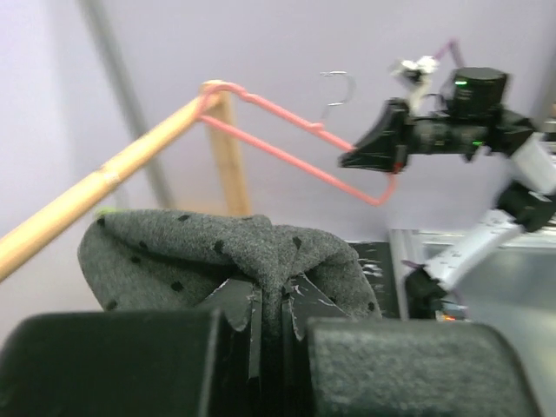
A straight line from the skirt at (235, 252) to the point at (102, 21) would be 91 centimeters long.
The camera is separated from the point at (513, 24) by 67 centimeters.
The depth of the point at (49, 89) exceeds that of the skirt at (235, 252) by 58 centimeters.
